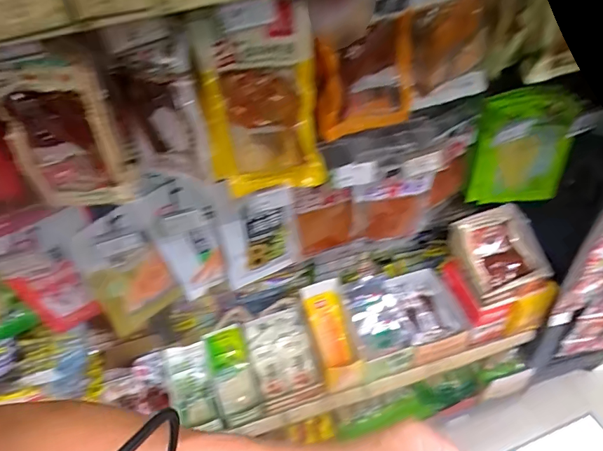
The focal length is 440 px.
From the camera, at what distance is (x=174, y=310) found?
1063 millimetres

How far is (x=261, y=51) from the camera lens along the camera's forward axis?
526mm

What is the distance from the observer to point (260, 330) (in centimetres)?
104.9

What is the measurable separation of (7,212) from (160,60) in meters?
0.337

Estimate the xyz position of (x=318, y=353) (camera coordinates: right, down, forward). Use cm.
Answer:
(4.1, 30.7, 104.6)

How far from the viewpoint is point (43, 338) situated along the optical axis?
2.892 feet

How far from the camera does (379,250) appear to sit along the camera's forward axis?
4.238ft

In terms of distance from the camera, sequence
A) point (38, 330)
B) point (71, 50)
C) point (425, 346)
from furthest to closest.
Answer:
1. point (425, 346)
2. point (38, 330)
3. point (71, 50)

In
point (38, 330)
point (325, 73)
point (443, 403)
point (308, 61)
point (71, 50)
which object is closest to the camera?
point (71, 50)

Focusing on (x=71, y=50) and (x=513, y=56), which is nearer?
(x=71, y=50)

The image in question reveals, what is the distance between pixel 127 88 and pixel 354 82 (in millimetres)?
317

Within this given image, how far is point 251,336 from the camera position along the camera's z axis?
104.1 centimetres

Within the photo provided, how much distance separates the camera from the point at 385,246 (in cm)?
130.2

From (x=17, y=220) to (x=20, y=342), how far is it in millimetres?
354

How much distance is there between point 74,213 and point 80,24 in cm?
37.5

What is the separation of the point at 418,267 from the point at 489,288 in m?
0.232

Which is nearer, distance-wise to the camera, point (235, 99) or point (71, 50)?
point (71, 50)

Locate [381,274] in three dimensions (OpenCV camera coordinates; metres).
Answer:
(0.209, 0.130, 1.145)

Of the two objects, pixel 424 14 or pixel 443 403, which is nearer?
pixel 424 14

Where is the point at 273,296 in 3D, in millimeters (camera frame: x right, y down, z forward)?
(-75, 192, 1176)

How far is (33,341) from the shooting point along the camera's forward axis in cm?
88.2

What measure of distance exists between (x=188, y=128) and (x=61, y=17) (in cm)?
24.7

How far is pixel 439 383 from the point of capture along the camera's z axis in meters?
1.240
